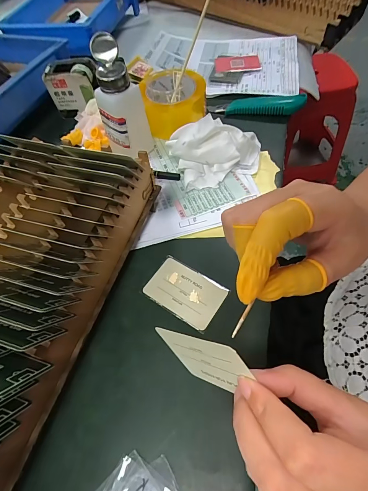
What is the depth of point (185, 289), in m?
0.321
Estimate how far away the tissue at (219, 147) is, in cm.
40.2
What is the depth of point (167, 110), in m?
0.429
